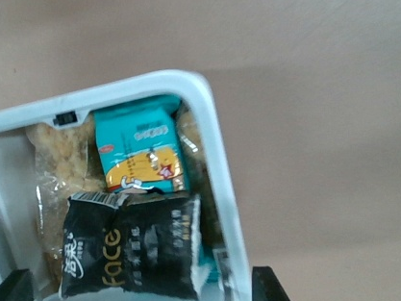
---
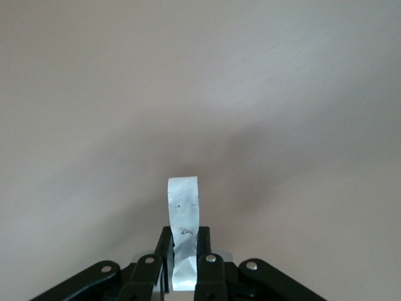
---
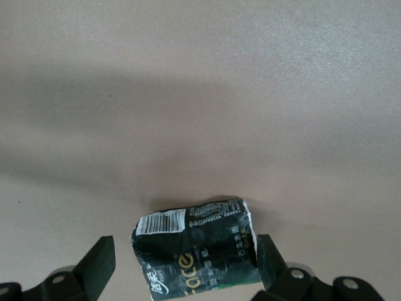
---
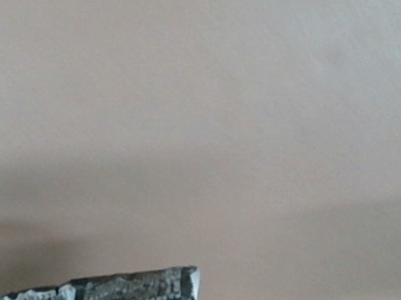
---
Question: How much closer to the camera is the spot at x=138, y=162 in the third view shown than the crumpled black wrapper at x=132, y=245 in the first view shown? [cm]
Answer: 3.7 centimeters

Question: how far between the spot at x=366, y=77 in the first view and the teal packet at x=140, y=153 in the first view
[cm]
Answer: 18.5 centimeters

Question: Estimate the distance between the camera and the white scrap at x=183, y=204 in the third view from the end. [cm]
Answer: 15.3 centimeters

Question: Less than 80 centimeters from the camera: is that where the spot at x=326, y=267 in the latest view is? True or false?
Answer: true

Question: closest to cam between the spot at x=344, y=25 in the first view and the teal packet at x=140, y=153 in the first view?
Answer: the teal packet at x=140, y=153 in the first view

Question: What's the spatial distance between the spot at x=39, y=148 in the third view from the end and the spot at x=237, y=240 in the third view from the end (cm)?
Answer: 20.4 centimeters

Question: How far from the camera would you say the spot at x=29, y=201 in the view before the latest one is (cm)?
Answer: 16.7 centimeters

